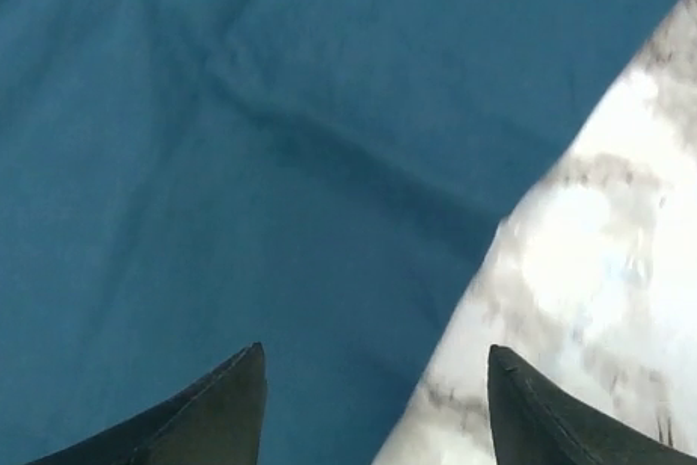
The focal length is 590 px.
how far do I still have to push forward to be even with the fabric at 138,115
Options: 0.028 m | 0.097 m | 0.052 m

0.097 m

What's the horizontal offset of the fabric at 138,115 from the tool tip in this view?
Options: right: 0.085 m | left: 0.085 m

left: 0.085 m

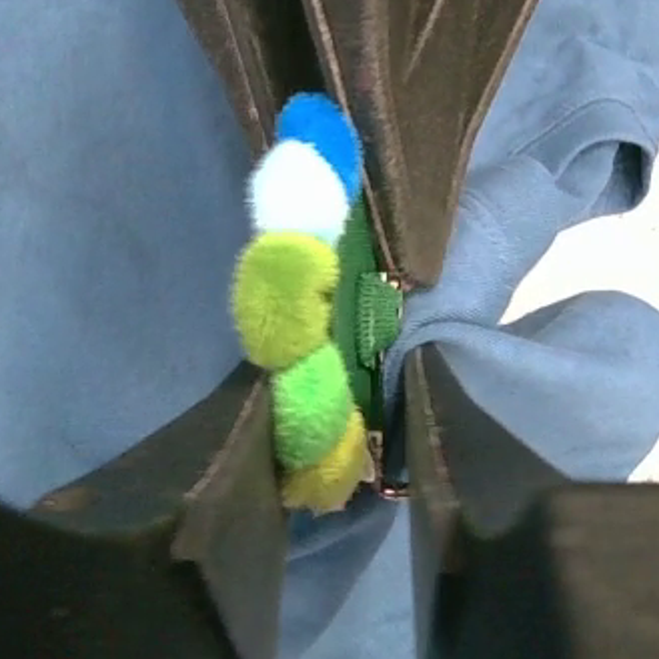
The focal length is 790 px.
What's the horizontal offset of the brooch at 301,305 from the tool tip in this view?

left: 0.005 m

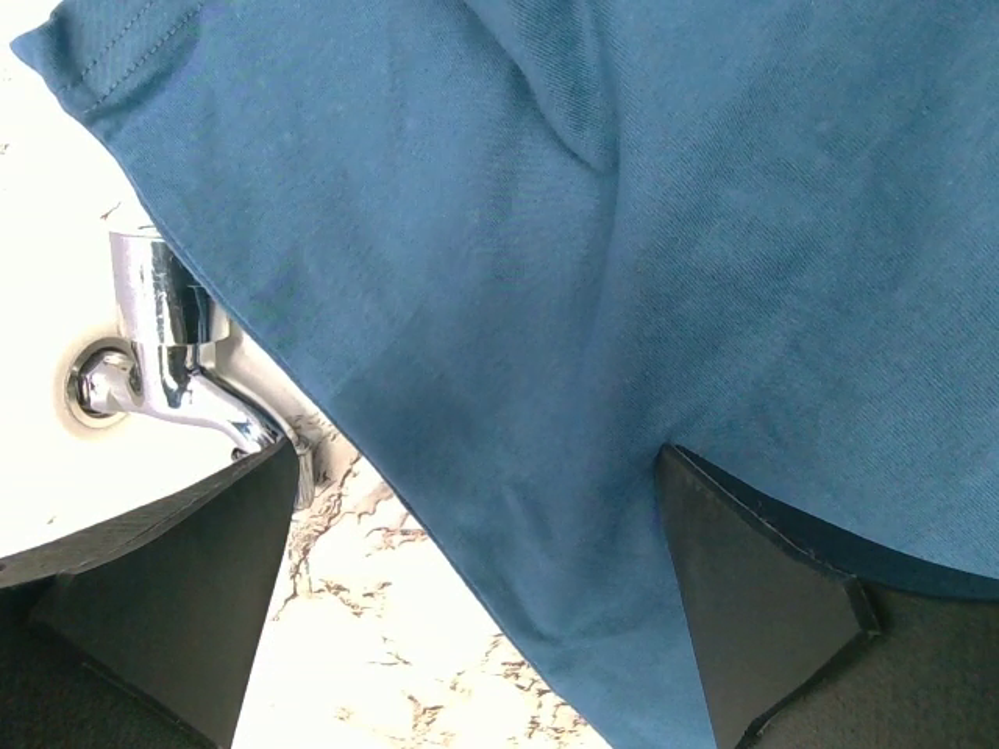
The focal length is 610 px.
What's the horizontal offset of the chrome fitting at 158,351 from the tool tip in this view?
Options: left: 0.087 m | right: 0.087 m

left: 0.087 m

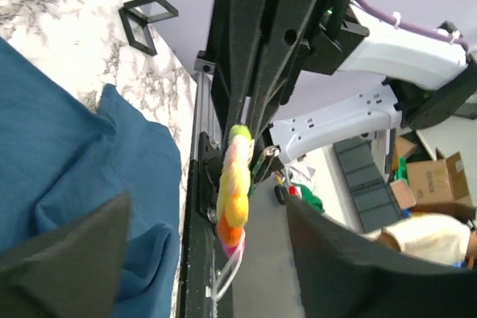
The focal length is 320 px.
What's the horizontal offset of the cloth at 33,150 from the tool tip in this view?
Options: right: 0.166 m | left: 0.166 m

left: 0.166 m

